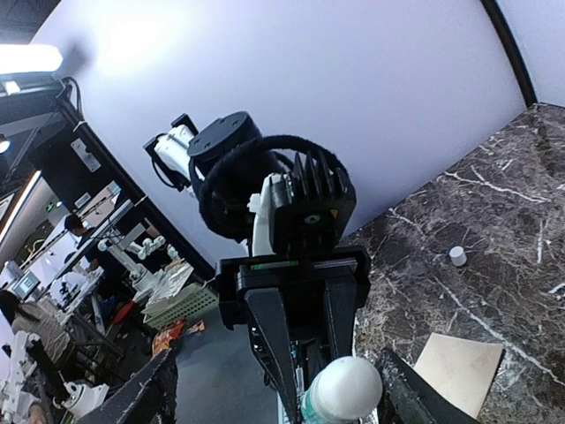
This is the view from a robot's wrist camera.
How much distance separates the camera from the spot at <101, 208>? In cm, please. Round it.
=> 78 centimetres.
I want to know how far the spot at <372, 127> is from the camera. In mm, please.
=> That's 646 millimetres.
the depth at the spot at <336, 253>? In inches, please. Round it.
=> 8 inches.
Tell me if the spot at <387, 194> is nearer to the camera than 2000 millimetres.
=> Yes
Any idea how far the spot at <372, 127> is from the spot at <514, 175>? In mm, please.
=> Looks like 329 millimetres.
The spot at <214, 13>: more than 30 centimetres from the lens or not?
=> Yes
